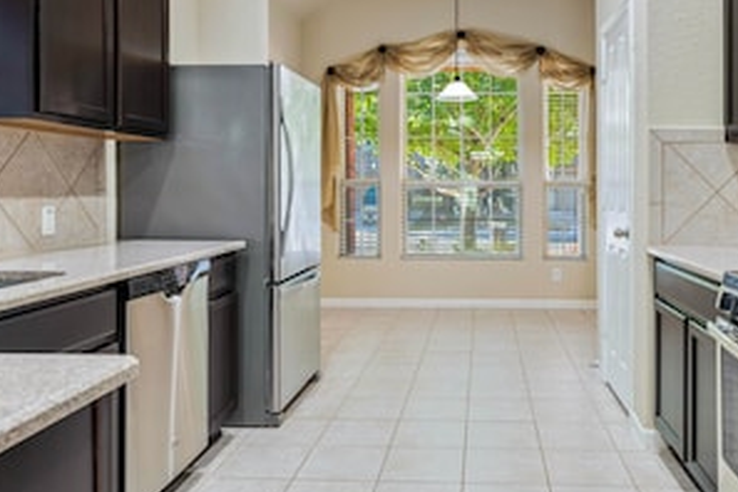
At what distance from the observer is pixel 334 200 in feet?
22.4

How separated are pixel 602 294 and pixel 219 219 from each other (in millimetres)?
2230

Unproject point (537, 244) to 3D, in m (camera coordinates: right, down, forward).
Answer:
(1.68, -0.02, 6.61)

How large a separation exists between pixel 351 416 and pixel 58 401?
2828 millimetres

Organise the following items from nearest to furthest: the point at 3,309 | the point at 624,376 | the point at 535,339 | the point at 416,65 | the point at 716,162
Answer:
1. the point at 3,309
2. the point at 716,162
3. the point at 624,376
4. the point at 535,339
5. the point at 416,65

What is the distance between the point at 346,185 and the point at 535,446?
4.25m

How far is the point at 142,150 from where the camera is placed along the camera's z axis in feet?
11.5

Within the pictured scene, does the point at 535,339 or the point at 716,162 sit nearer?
the point at 716,162

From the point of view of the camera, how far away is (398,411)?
3666 millimetres

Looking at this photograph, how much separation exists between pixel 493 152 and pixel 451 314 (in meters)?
1.64

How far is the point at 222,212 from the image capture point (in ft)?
11.4

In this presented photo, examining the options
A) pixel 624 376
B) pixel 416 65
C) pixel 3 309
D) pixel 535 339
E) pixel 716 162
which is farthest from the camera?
pixel 416 65

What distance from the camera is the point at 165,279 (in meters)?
2.71

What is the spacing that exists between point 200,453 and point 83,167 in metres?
1.38

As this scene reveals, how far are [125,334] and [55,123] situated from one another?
2.65ft

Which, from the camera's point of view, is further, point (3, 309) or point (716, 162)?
point (716, 162)

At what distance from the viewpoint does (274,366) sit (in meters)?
3.51

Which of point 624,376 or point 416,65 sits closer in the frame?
point 624,376

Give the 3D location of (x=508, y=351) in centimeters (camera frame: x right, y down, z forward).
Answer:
(102, 75, 491)

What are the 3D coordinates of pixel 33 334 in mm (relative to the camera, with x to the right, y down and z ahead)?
(-857, 223, 1963)

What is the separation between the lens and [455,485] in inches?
107

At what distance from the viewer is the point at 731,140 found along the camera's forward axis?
277cm

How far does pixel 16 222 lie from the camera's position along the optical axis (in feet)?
9.50
